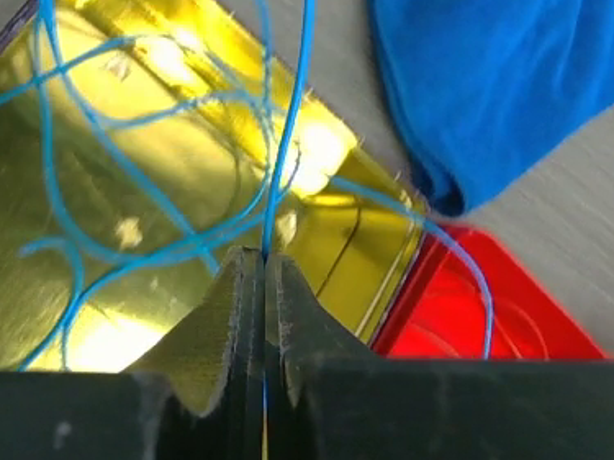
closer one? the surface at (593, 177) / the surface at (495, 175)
the surface at (495, 175)

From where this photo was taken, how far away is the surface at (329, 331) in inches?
3.8 in

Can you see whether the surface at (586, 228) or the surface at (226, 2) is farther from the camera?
the surface at (586, 228)

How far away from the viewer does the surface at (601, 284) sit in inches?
16.8 in

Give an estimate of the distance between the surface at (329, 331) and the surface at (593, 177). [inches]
14.6 in

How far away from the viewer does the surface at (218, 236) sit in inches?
10.7 in

